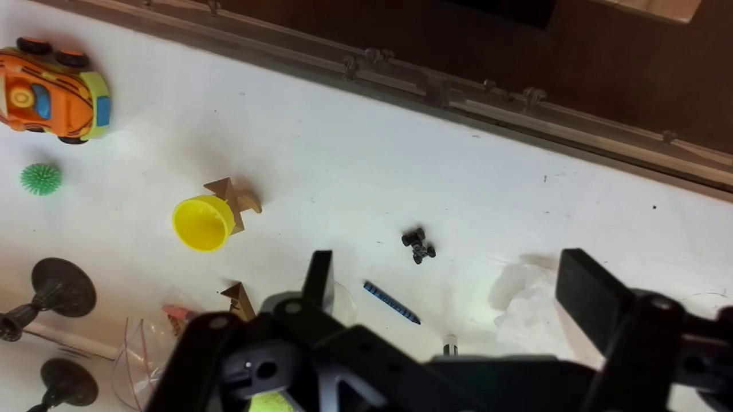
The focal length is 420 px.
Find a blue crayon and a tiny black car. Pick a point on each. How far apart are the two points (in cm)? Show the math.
Blue crayon: pixel (393, 301), depth ≈ 51.1 cm
Tiny black car: pixel (418, 245), depth ≈ 46.8 cm
Difference in the image plane ≈ 7.7 cm
Depth difference = 51.1 - 46.8 = 4.3 cm
Straight-line distance = sqrt(difference in the image plane^2 + depth difference^2) = sqrt(7.7^2 + 4.3^2) = 8.8 cm
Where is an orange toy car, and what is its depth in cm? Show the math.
Position in the image: (54, 94)
Edges: (43, 132), (64, 50)
Apparent span = sqrt((64 - 43)^2 + (132 - 50)^2) = 85 px
Real span ≈ 8.7 cm
Distance from the camera = focal length * real span / apparent span = 420 * 8.7 / 85 = 43.0 cm
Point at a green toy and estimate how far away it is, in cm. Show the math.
Position in the image: (42, 178)
Edges: (41, 162), (41, 195)
Apparent span = 195 - 162 = 33 px
Real span ≈ 3.9 cm
Distance from the camera = focal length * real span / apparent span = 420 * 3.9 / 33 = 49.6 cm
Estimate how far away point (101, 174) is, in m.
0.51
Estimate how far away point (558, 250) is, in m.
0.46
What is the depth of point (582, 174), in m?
0.43
